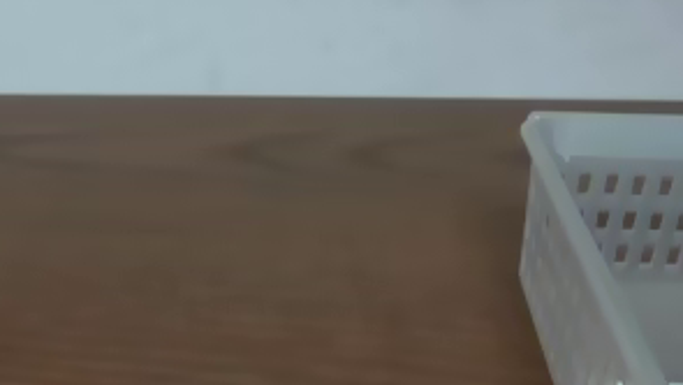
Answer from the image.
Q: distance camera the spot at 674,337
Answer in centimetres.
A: 37.9
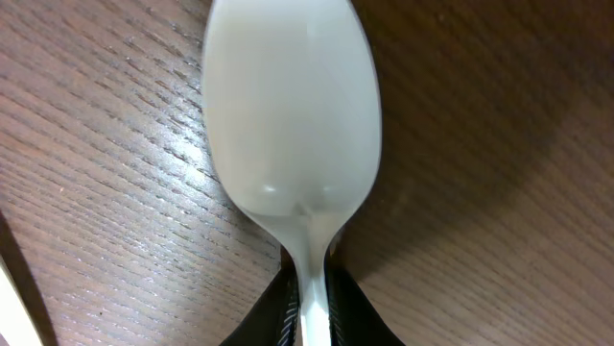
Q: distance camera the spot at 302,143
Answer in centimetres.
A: 7.0
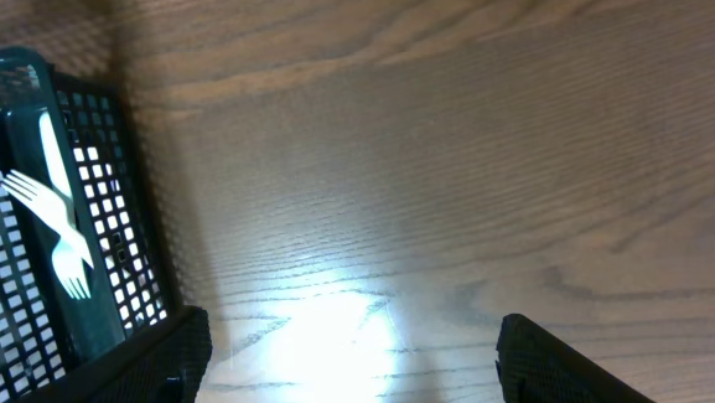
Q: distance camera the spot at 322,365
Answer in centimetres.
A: 34.7
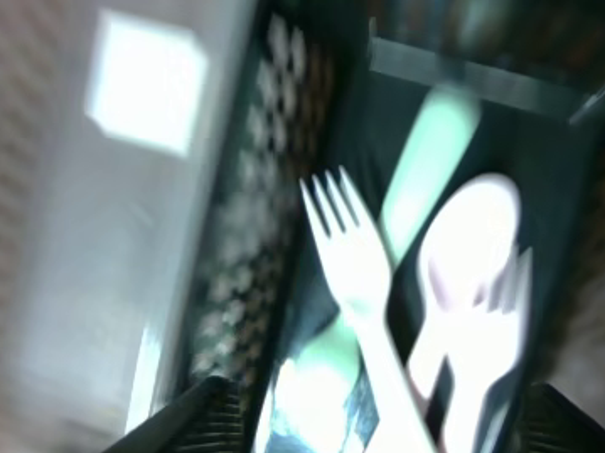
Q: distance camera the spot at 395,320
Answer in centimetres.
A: 23.4
